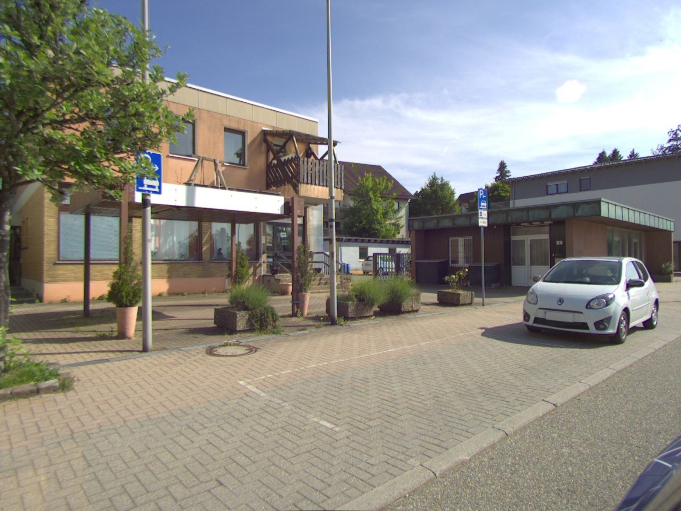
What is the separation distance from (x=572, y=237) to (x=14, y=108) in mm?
18950

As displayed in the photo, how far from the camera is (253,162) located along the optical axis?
56.8 feet

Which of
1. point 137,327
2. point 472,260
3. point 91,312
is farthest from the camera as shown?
point 472,260

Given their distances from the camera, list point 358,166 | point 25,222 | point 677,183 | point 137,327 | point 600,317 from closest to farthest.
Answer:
point 600,317
point 137,327
point 25,222
point 677,183
point 358,166

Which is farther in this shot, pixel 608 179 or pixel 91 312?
pixel 608 179

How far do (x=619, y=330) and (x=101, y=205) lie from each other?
9763mm

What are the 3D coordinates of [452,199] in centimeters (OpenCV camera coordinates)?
(2048, -993, 7797)

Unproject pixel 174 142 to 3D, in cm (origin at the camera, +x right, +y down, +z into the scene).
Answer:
(-216, -141, 541)

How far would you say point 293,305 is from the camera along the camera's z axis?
9.87 meters

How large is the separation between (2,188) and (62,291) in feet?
32.8

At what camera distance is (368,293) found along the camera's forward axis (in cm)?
956

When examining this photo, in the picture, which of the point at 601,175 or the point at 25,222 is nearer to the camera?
the point at 25,222

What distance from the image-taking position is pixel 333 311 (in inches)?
349

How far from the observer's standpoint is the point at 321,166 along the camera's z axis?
1658 cm

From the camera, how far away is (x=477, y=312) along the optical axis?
1100 centimetres

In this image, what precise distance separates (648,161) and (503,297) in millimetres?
29126

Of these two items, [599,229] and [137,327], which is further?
[599,229]

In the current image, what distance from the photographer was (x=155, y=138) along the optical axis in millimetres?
5423

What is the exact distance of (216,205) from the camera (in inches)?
345

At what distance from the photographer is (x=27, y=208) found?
16144 millimetres

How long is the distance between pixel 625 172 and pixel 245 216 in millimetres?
37063

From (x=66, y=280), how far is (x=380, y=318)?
392 inches

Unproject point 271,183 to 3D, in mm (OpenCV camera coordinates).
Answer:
(-2855, -2875, 17384)
